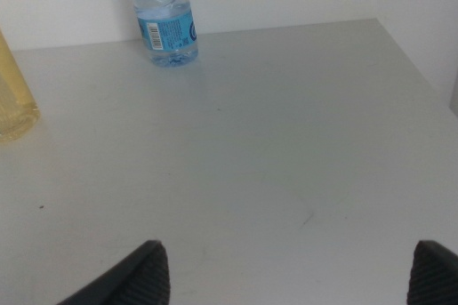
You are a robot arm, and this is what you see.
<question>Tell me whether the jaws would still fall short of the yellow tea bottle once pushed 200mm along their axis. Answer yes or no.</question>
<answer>Yes</answer>
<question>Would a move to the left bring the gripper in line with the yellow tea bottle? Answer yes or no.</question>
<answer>Yes</answer>
